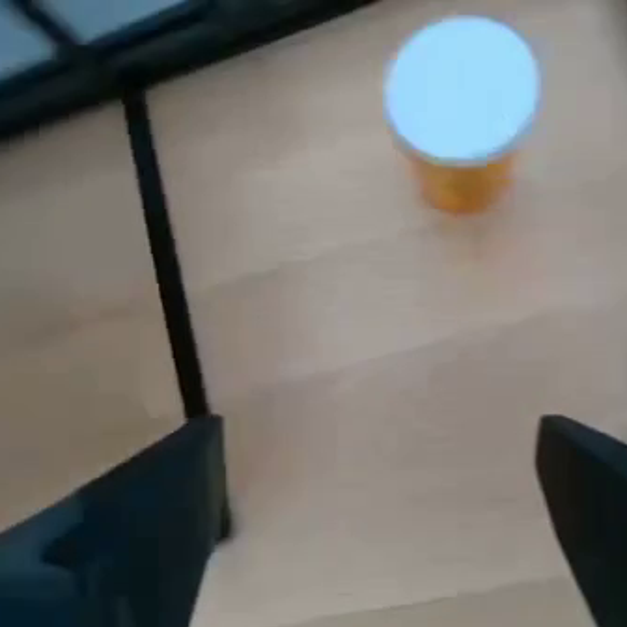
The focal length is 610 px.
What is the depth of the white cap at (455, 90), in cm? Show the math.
Actual size ≈ 4.5 cm
Opposite edges: (385, 90), (538, 90)
Size in the image = 538 - 385 = 153 px
Distance from the camera = focal length · actual size / size in the image = 610 · 4.5 / 153 = 17.9 cm
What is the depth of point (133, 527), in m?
0.07
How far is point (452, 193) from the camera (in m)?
0.21
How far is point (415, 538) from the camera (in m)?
0.24
